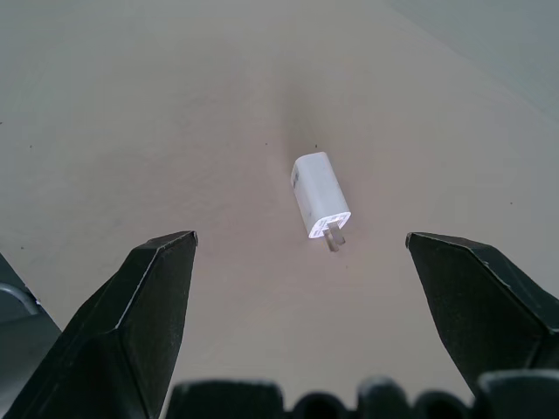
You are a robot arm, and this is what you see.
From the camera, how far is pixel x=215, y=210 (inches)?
8.8 inches
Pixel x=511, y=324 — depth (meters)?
0.063 meters
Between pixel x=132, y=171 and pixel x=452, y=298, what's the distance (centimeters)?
20.6 centimeters
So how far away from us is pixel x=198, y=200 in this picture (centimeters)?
22.4 centimeters
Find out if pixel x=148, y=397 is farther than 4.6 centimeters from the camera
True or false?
true
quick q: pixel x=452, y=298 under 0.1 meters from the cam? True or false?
true
